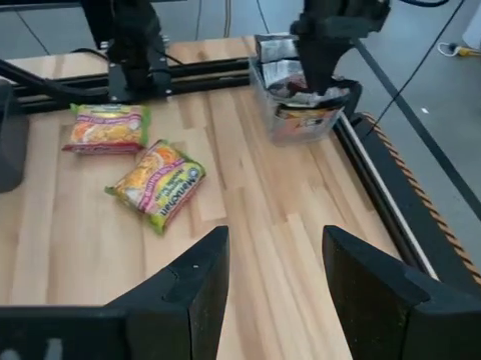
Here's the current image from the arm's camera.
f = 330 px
- side offset the yellow-green Chili Shrimp packet at (154, 189): left by 0.16 meters
